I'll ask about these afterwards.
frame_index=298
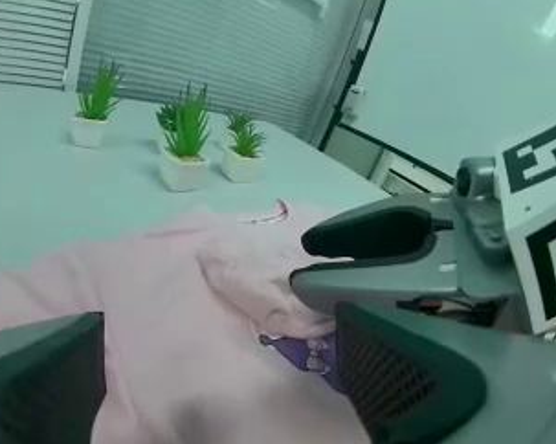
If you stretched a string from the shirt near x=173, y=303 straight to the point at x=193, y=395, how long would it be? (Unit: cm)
6.9

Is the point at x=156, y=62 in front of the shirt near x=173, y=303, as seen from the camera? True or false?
false

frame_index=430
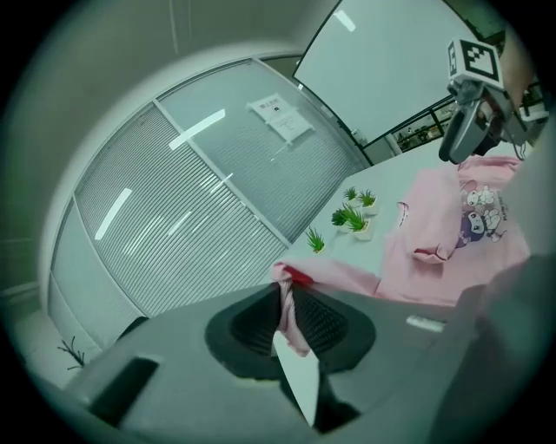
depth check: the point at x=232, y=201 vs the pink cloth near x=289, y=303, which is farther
point at x=232, y=201

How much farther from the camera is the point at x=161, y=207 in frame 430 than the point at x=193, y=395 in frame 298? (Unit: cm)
48.9

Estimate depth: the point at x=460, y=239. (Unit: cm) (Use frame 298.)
15.8

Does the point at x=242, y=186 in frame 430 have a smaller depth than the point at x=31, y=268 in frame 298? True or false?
false

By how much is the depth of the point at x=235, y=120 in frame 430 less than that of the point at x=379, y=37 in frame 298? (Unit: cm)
16.6

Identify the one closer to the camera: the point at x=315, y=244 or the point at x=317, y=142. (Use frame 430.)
point at x=315, y=244

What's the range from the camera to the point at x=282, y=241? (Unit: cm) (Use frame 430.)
84.6

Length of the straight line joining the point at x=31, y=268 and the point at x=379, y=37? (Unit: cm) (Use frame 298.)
127.3

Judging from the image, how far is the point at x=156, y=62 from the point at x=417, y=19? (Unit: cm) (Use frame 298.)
96.9

